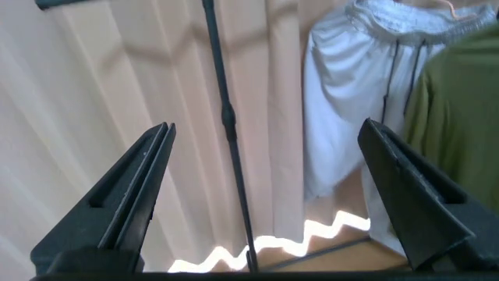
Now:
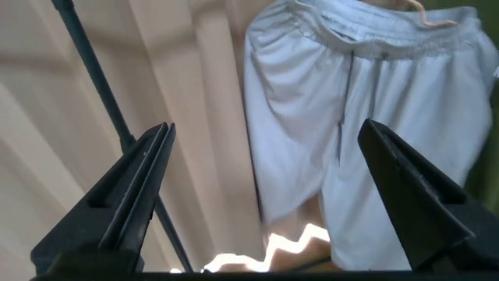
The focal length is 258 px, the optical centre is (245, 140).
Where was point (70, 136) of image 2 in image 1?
[165, 114]
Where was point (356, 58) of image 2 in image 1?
[400, 46]
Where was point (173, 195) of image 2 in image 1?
[232, 172]
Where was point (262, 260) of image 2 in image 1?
[301, 241]
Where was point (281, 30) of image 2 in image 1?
[340, 28]
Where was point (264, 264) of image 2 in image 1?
[303, 246]
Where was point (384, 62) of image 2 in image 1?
[422, 47]
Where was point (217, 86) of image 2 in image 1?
[284, 73]
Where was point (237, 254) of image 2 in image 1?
[276, 237]
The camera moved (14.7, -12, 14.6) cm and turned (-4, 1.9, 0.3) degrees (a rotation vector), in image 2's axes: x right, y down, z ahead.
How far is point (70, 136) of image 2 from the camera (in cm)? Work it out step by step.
Match in image 1: (165, 114)
Lens distortion: small
With the camera's turn undone = (165, 114) rotated by (4, -1.9, -0.3) degrees = (155, 96)
Shift in x = 155 - 70 = 85 px
Pixels from centre = 155 - 245 = -90 px
Depth = (focal length * move right - pixels from centre * move ahead) / shift = (258 * 14.7 - (-90) * 14.6) / 85 = (3792.6 - (-1314)) / 85 = 5106.6 / 85 = 60.1 cm
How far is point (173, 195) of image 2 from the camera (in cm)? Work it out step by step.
Match in image 1: (232, 172)
Lens distortion: small
With the camera's turn undone = (232, 172) rotated by (4, -1.9, -0.3) degrees = (224, 154)
Shift in x = 224 - 173 = 51 px
Pixels from centre = 224 - 245 = -21 px
Depth = (focal length * move right - pixels from centre * move ahead) / shift = (258 * 14.7 - (-21) * 14.6) / 51 = (3792.6 - (-306.6)) / 51 = 4099.2 / 51 = 80.4 cm
